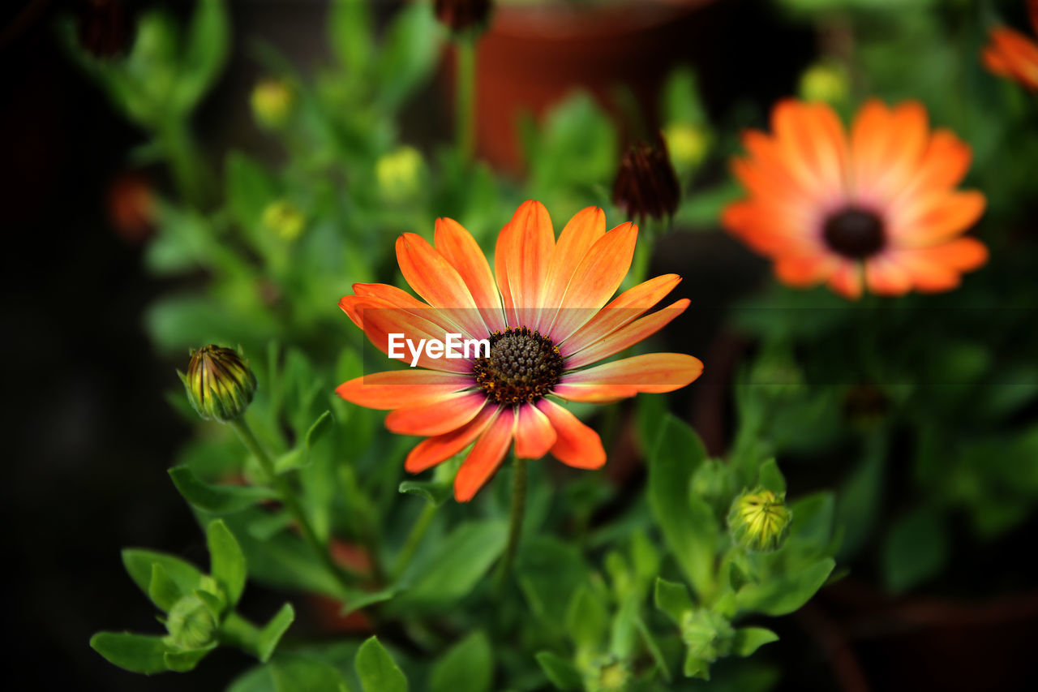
Could you work out the distance between the green stem seen at column 291, row 500 and the flower disc florets seen at column 518, row 367?
Options: 2.0 in | 3.6 in | 6.8 in
2.0 in
The orange petal seen at column 401, row 388 and the green leaf seen at column 680, row 502: distance?
Options: 5.3 in | 9.4 in | 2.9 in
2.9 in
What's the camera's distance to the green leaf seen at column 680, row 502?
Options: 7.2 in | 10.7 in
10.7 in
Quick one: depth of the orange daisy flower seen at column 520, row 341?
Options: 14.8 in | 9.5 in | 6.1 in | 3.9 in
9.5 in
